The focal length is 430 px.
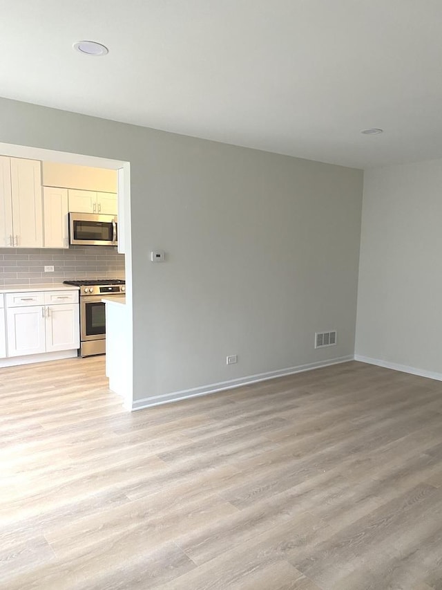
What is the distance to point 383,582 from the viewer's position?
1941 mm

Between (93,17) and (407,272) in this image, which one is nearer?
(93,17)

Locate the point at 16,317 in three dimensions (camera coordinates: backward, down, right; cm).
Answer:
(-531, 28, -251)

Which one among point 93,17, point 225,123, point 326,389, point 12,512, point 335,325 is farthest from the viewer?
point 335,325

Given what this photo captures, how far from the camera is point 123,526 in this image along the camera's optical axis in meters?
2.32

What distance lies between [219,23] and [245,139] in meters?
2.14

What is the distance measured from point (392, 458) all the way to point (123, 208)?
2993mm

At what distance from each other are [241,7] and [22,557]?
274 centimetres

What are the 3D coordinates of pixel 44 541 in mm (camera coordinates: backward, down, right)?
(-2189, 1251, -895)

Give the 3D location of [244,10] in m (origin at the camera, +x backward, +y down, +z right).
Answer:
(-1.93, -1.27, 0.10)

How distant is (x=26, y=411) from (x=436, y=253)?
463cm

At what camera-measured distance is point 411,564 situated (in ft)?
6.75

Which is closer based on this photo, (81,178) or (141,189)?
(141,189)

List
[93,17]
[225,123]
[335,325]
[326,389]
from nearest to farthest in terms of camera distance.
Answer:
[93,17] < [225,123] < [326,389] < [335,325]

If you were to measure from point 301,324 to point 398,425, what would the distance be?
179cm

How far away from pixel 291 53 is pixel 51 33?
4.08ft

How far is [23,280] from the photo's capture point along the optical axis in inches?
227

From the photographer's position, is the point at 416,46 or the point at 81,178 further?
the point at 81,178

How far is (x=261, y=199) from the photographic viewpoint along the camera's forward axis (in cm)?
468

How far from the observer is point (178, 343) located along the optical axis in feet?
13.7

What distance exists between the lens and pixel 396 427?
3.66 m

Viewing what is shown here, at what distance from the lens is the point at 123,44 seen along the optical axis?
2262mm

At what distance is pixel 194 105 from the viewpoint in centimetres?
321
